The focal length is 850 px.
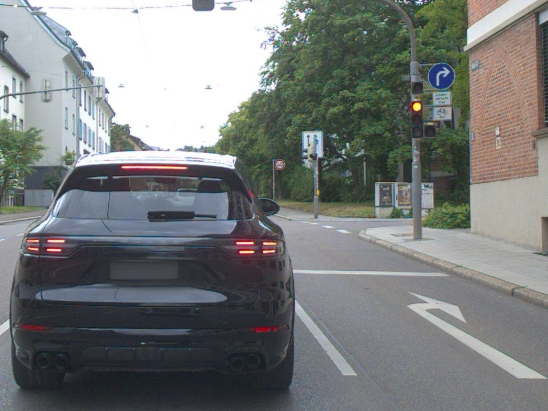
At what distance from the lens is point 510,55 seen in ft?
58.6

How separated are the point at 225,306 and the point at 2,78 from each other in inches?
2246

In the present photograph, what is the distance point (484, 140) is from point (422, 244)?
3002 millimetres

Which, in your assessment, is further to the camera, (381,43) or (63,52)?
(63,52)

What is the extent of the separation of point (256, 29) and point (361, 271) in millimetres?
43116

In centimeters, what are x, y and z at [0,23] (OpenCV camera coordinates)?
(-2210, -1404, 6661)

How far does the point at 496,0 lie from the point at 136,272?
1516 centimetres

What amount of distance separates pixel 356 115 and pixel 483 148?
22.6 meters

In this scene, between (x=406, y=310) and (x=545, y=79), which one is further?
(x=545, y=79)

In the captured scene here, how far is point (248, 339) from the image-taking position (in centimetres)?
524

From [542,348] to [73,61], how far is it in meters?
65.8

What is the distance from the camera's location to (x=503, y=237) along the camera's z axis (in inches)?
727

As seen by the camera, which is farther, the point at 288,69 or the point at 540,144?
the point at 288,69

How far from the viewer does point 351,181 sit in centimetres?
5449

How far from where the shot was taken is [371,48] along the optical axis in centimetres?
4331

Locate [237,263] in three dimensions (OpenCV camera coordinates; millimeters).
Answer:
(-230, 349, 5341)

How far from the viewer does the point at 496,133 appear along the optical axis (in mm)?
18750

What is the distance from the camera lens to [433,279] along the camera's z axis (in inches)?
523

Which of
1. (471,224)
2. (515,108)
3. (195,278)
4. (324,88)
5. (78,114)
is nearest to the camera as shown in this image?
(195,278)

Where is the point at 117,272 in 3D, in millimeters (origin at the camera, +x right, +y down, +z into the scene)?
(-915, 373, 4908)

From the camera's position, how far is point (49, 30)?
66690 millimetres

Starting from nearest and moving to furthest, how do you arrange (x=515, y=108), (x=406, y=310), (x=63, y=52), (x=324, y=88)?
(x=406, y=310) < (x=515, y=108) < (x=324, y=88) < (x=63, y=52)

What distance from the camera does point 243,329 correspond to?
17.4 feet
